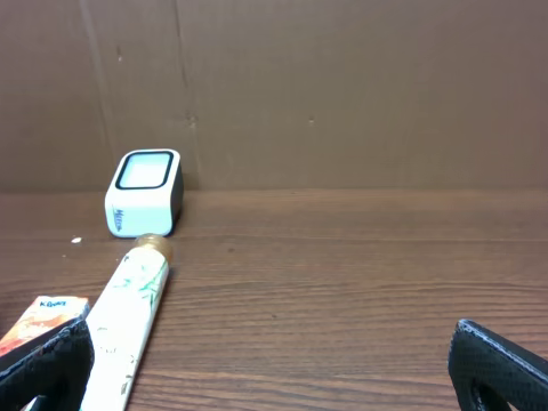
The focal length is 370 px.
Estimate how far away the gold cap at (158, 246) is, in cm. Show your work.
Physical span ~ 4.2 cm
Opposite edges: (138, 237), (171, 252)
Span in the image = sqrt((171 - 138)**2 + (252 - 237)**2) = 36 px
Depth = focal length * physical span / span in the image = 370 * 4.2 / 36 = 43.2 cm
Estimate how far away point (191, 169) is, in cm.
64.9
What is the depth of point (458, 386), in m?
0.091
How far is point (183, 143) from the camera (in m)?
0.629
